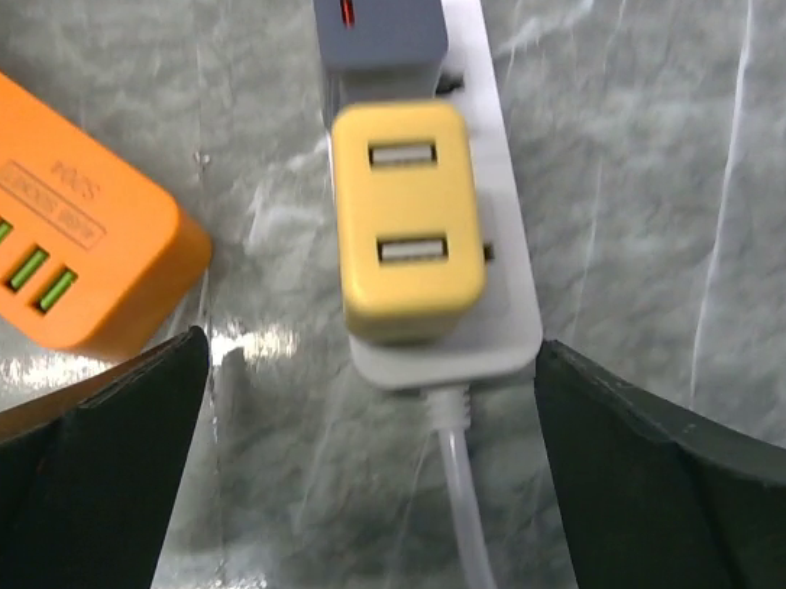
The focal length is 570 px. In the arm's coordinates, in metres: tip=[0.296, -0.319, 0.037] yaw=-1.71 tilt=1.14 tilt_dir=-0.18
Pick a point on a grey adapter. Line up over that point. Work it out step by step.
Grey adapter: at (381, 20)
Where the gripper would land: (370, 348)
Error right in the image ≈ -0.002 m
Error up in the image ≈ 0.064 m
Image right, in the arm's axes = (cos(yaw), sin(yaw)) = (cos(-1.71), sin(-1.71)) = (-0.139, -0.990)
Image up, in the arm's axes = (-sin(yaw), cos(yaw)) = (0.990, -0.139)
Move = error right × image right + error up × image up = -0.002 × (-0.139, -0.990) + 0.064 × (0.990, -0.139) = (0.064, -0.007) m
Target = tip + move = (0.296, -0.319) + (0.064, -0.007) = (0.360, -0.326) m
Length of the move = √(0.064² + (-0.007)²) = 0.064 m
Lined up before moving (within 0.02 m)? 0.064 ≥ 0.02, so no
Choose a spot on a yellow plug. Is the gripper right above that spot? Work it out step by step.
Yellow plug: at (410, 238)
Where the gripper would land: (370, 348)
Error right in the image ≈ 0.003 m
Error up in the image ≈ 0.013 m
Image right, in the arm's axes = (cos(yaw), sin(yaw)) = (cos(-1.71), sin(-1.71)) = (-0.139, -0.990)
Image up, in the arm's axes = (-sin(yaw), cos(yaw)) = (0.990, -0.139)
Move = error right × image right + error up × image up = 0.003 × (-0.139, -0.990) + 0.013 × (0.990, -0.139) = (0.012, -0.005) m
Target = tip + move = (0.296, -0.319) + (0.012, -0.005) = (0.308, -0.324) m
Length of the move = √(0.012² + (-0.005)²) = 0.013 m
Lined up (within 0.02 m)? 0.013 < 0.02, so yes
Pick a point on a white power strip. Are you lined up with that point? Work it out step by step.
White power strip: at (497, 339)
Where the gripper would land: (370, 348)
Error right in the image ≈ 0.031 m
Error up in the image ≈ 0.002 m
Image right, in the arm's axes = (cos(yaw), sin(yaw)) = (cos(-1.71), sin(-1.71)) = (-0.139, -0.990)
Image up, in the arm's axes = (-sin(yaw), cos(yaw)) = (0.990, -0.139)
Move = error right × image right + error up × image up = 0.031 × (-0.139, -0.990) + 0.002 × (0.990, -0.139) = (-0.002, -0.031) m
Target = tip + move = (0.296, -0.319) + (-0.002, -0.031) = (0.294, -0.350) m
Length of the move = √((-0.002)² + (-0.031)²) = 0.031 m
Lined up (within 0.02 m)? 0.031 ≥ 0.02, so no
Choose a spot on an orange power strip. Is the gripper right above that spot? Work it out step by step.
Orange power strip: at (74, 248)
Where the gripper would land: (370, 348)
Error right in the image ≈ -0.076 m
Error up in the image ≈ 0.023 m
Image right, in the arm's axes = (cos(yaw), sin(yaw)) = (cos(-1.71), sin(-1.71)) = (-0.139, -0.990)
Image up, in the arm's axes = (-sin(yaw), cos(yaw)) = (0.990, -0.139)
Move = error right × image right + error up × image up = -0.076 × (-0.139, -0.990) + 0.023 × (0.990, -0.139) = (0.033, 0.072) m
Target = tip + move = (0.296, -0.319) + (0.033, 0.072) = (0.329, -0.247) m
Length of the move = √(0.033² + 0.072²) = 0.079 m
Lined up (within 0.02 m)? 0.079 ≥ 0.02, so no
